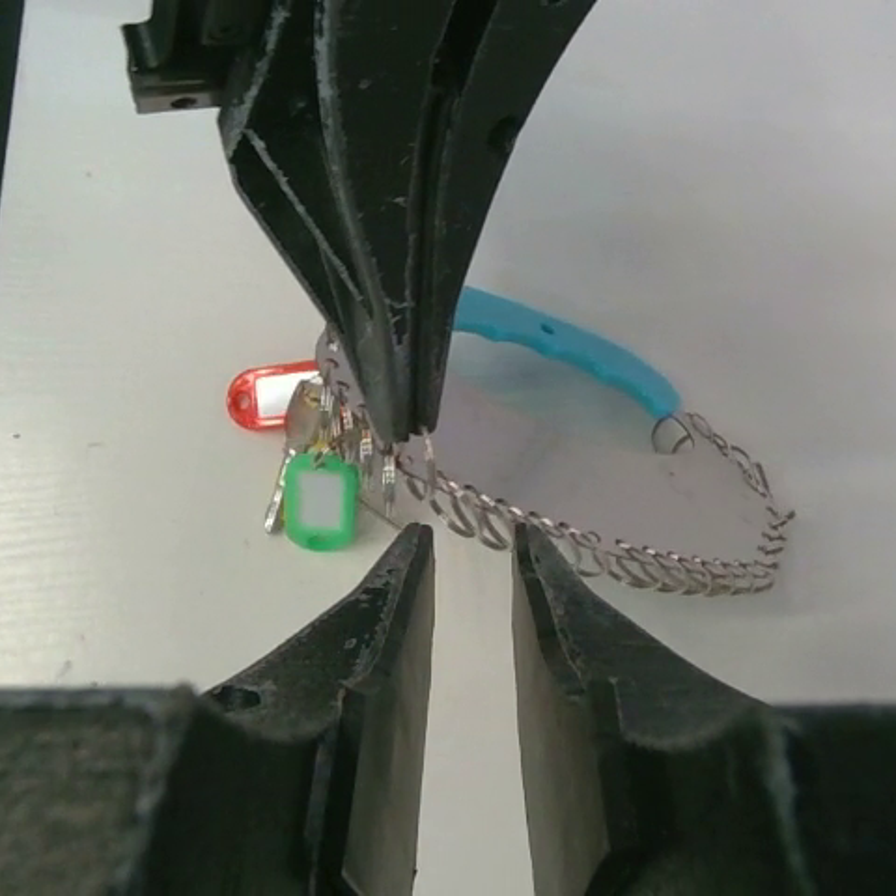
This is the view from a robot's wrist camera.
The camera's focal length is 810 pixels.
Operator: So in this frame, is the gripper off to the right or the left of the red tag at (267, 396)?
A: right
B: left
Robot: A
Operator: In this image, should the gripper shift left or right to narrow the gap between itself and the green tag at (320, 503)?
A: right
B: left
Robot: B
